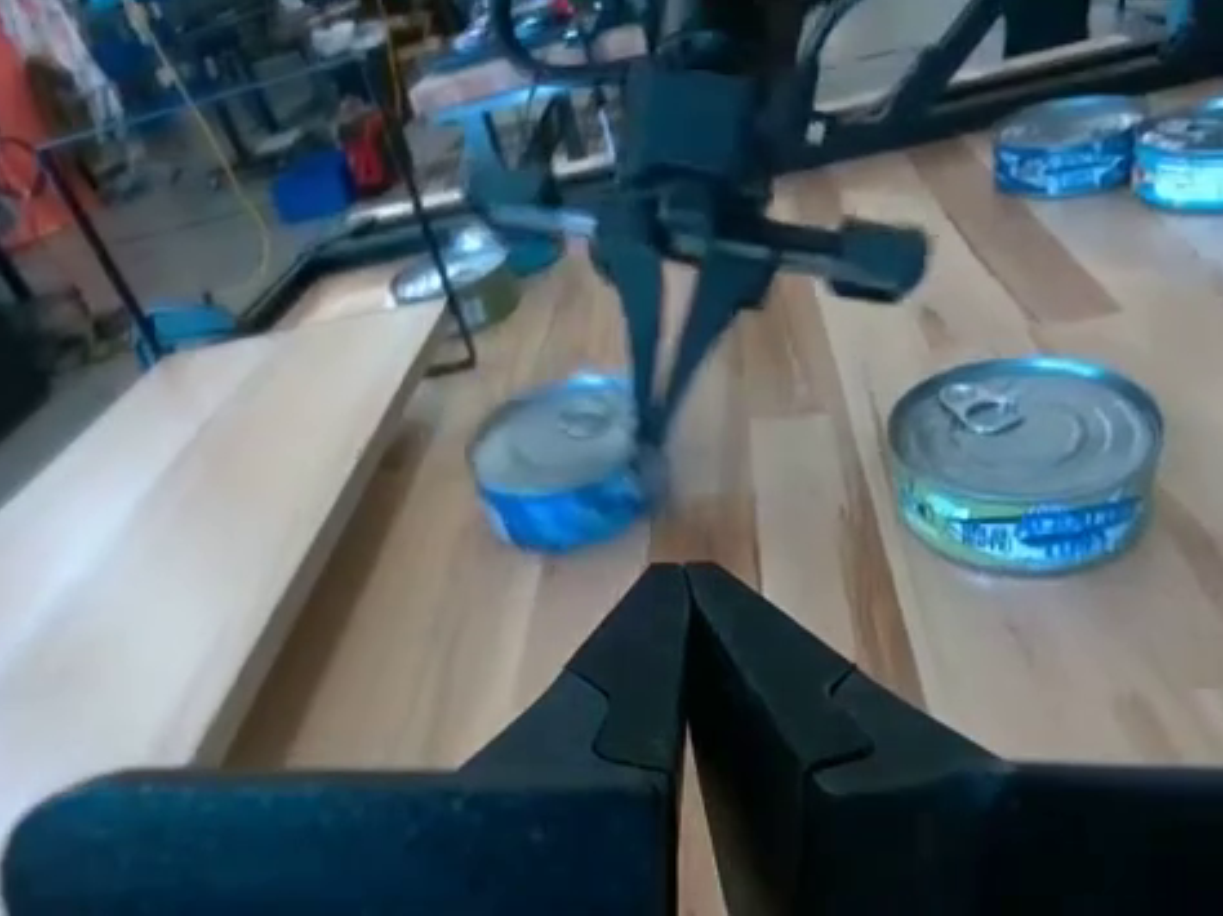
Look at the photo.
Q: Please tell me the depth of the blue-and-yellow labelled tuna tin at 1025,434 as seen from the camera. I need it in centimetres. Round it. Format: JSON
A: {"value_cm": 28}
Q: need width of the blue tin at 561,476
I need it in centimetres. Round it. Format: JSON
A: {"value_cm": 7}
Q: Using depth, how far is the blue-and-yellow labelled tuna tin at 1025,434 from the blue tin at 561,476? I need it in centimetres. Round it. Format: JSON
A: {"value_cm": 17}
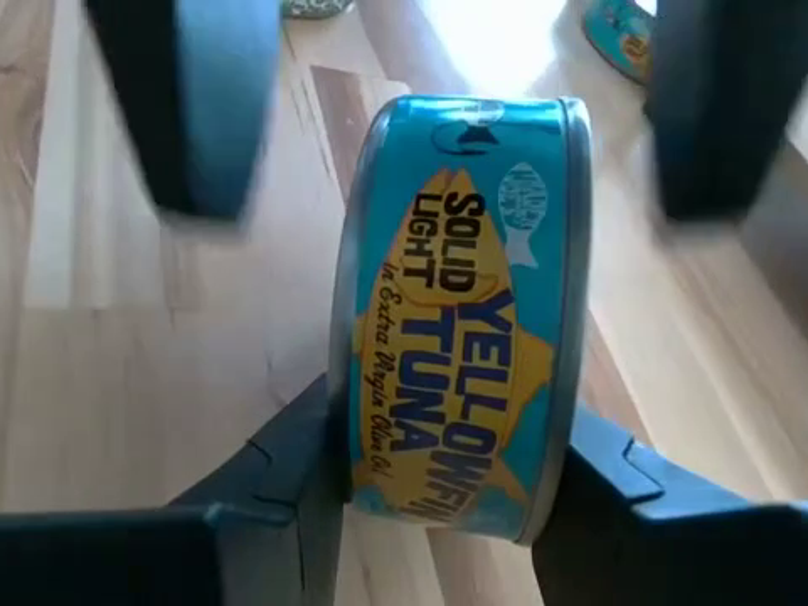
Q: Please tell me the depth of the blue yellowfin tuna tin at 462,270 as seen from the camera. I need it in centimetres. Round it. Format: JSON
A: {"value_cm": 7}
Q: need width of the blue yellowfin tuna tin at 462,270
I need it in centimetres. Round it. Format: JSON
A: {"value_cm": 3}
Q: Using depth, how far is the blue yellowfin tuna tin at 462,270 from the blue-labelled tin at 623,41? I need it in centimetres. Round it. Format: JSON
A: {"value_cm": 32}
